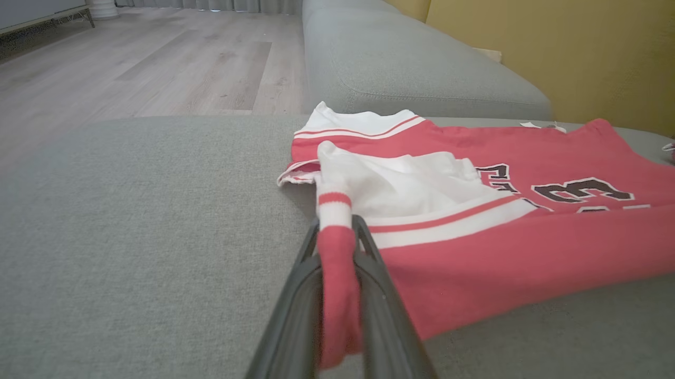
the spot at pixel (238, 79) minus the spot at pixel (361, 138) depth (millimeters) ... 1102
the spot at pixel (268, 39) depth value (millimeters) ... 2047
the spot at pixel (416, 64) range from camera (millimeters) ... 604
